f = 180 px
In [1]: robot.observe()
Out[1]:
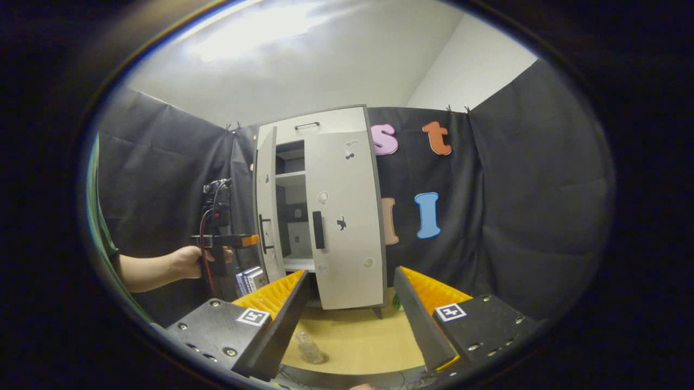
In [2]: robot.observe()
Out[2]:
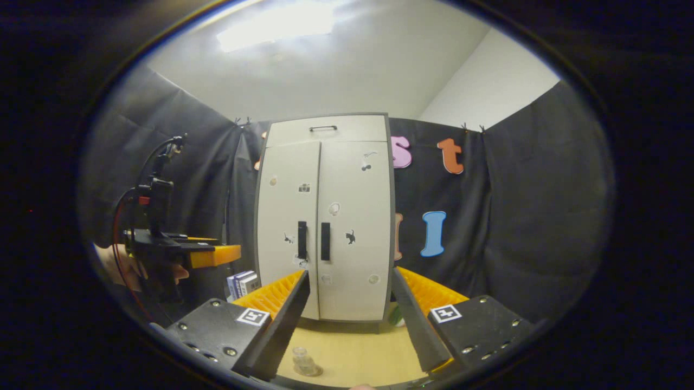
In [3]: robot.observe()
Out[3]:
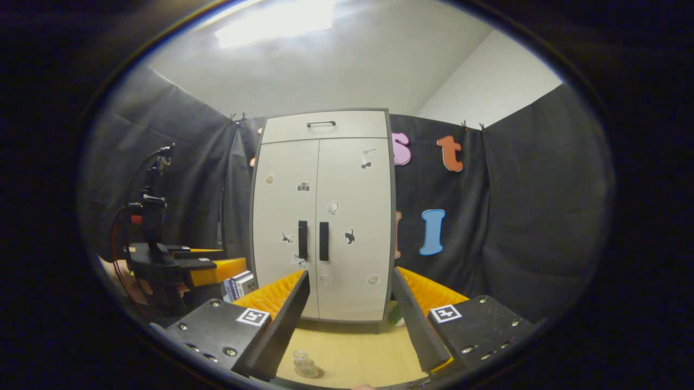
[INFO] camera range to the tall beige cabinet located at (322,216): 0.592m.
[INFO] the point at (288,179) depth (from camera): 0.621m.
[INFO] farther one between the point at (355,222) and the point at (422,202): The point at (422,202).
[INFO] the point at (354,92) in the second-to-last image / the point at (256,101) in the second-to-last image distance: 1.408m.
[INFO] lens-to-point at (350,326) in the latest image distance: 0.658m.
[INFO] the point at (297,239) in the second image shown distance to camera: 0.614m.
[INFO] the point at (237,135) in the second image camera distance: 0.950m.
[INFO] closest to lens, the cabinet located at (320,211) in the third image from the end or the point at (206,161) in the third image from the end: The cabinet located at (320,211) in the third image from the end.
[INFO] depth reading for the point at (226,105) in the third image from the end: 1.691m.
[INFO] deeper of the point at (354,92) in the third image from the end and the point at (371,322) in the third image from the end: The point at (354,92) in the third image from the end.
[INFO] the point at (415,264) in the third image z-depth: 0.954m.
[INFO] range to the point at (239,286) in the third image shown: 0.612m.
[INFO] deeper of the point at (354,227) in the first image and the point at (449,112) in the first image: The point at (449,112) in the first image.
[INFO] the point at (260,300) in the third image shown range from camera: 0.088m.
